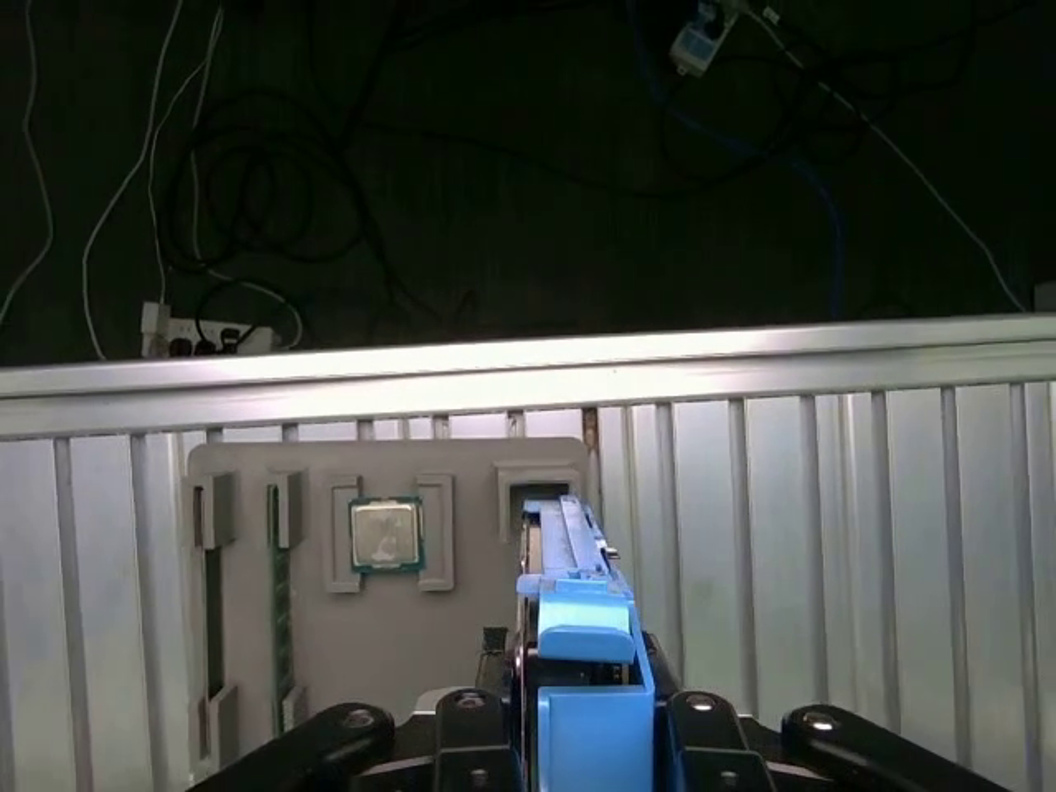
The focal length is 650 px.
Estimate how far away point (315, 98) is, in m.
1.171
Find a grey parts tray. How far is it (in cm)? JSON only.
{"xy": [302, 634], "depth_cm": 33.9}
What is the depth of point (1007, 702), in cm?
36.3
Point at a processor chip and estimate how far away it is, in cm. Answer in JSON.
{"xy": [386, 527], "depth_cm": 32.8}
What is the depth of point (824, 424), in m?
0.359
